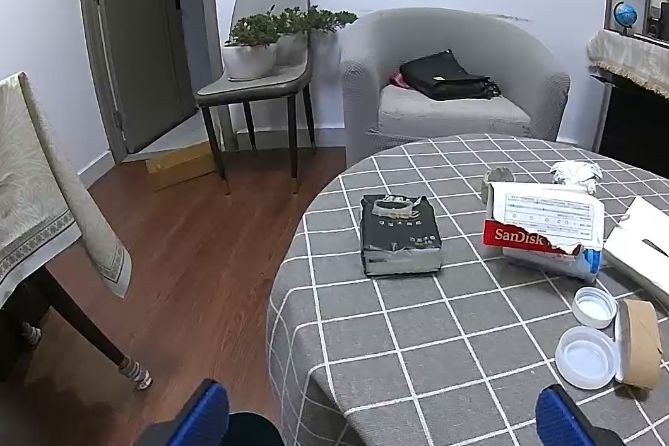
**Question:** Suppose you skip the flattened cardboard tube except when it is nearer the camera than the dark flat packet at (399, 234). Do you skip the flattened cardboard tube?
**Answer:** No.

**Question:** If the true camera distance of the flattened cardboard tube were mistakenly recorded as the distance of the dark flat packet at (399, 234), would the recorded value for the dark flat packet at (399, 234) be too high or too low?
**Answer:** Too low.

**Question:** Splitting the photo down the middle, which half would be wrong to throw away if the flattened cardboard tube is needed, left or right?
**Answer:** Right.

**Question:** If I'm facing the camera, should I look to my left or right of the flattened cardboard tube to find the dark flat packet at (399, 234)?
**Answer:** Right.

**Question:** Scrolling through this picture from its upper end, which of the dark flat packet at (399, 234) or the flattened cardboard tube do you come across first?
**Answer:** The dark flat packet.

